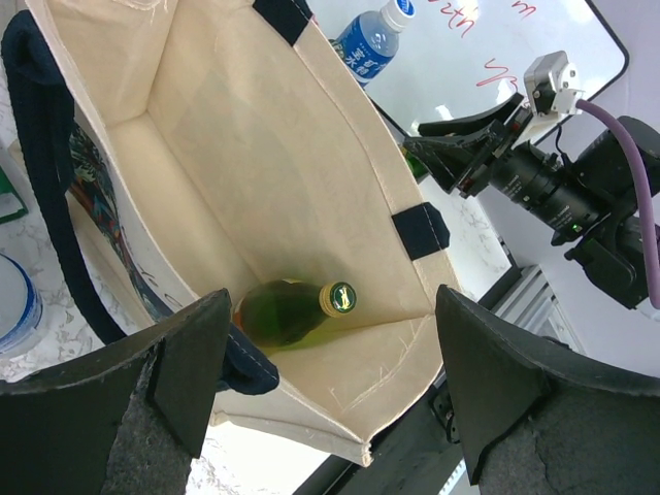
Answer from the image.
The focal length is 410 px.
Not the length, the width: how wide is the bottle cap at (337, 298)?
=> around 2.9 cm
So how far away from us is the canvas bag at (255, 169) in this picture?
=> around 39.1 cm
